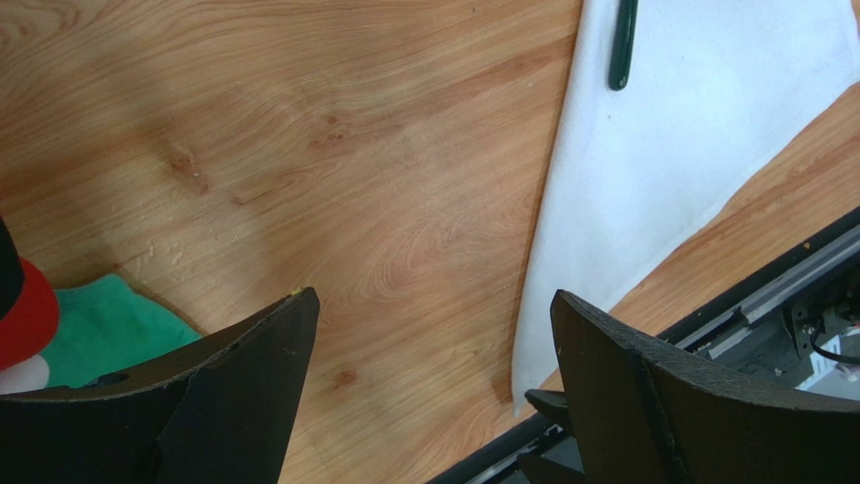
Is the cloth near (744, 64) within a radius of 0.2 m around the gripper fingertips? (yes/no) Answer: no
